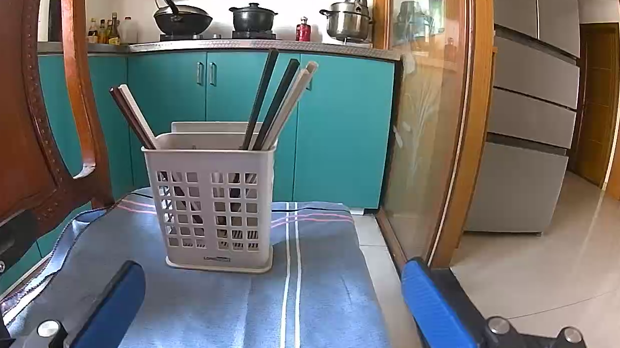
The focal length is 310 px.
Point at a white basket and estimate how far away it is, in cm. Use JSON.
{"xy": [211, 189], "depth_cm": 32.0}
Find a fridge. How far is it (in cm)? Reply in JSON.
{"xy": [529, 207], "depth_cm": 113.6}
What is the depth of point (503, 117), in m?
1.058
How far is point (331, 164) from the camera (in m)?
1.383
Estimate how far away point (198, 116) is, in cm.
136.3
